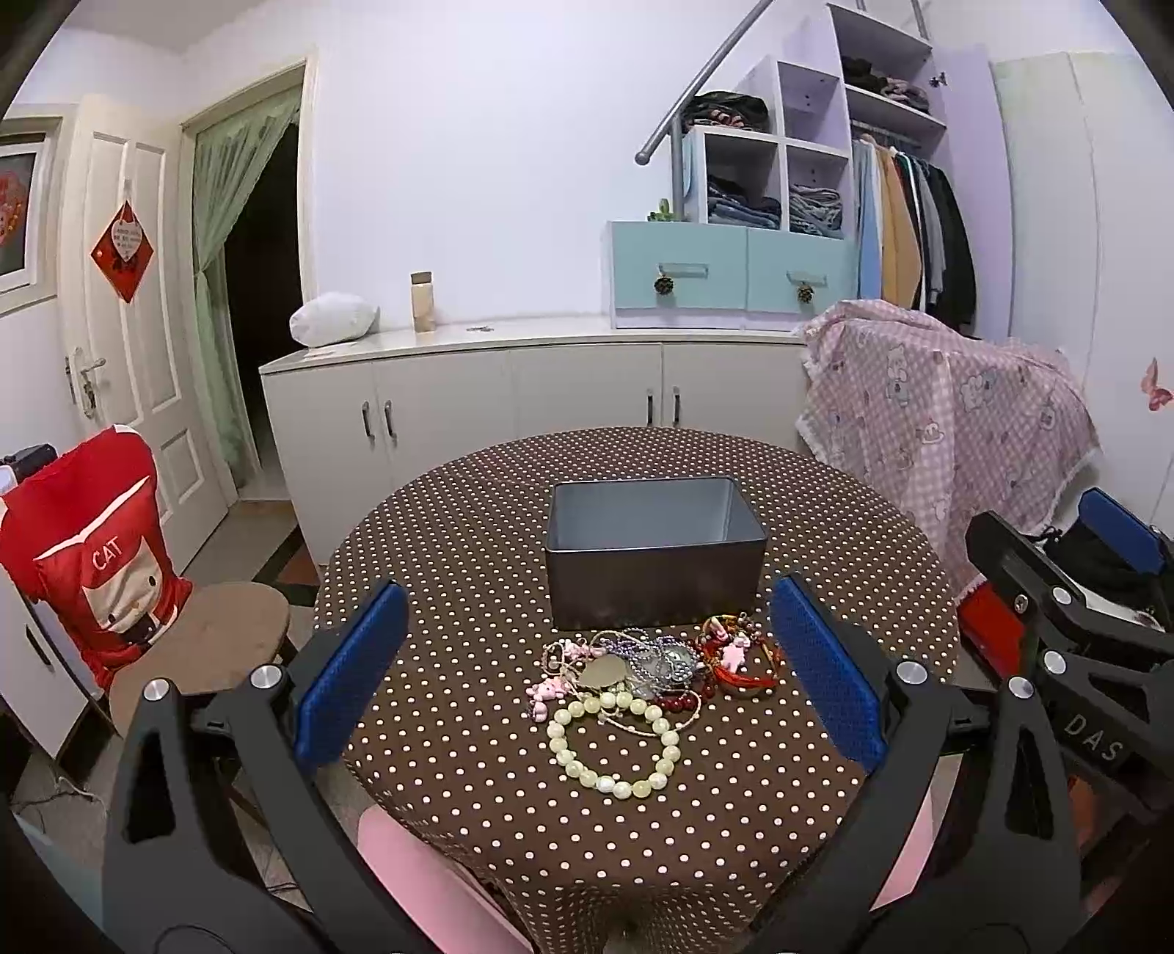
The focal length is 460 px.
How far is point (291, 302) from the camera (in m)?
1.749
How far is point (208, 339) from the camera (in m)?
1.590
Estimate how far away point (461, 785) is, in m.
0.179
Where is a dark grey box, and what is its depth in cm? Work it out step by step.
Location: (633, 551)
Edges: (545, 557), (765, 548)
Apparent span = √((765 - 545)² + (557 - 548)²) = 220 px
Actual span ≈ 13.8 cm
Distance from the camera = focal length · actual span / apparent span = 460 · 13.8 / 220 = 28.9 cm
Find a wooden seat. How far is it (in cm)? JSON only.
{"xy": [230, 627], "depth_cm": 57.4}
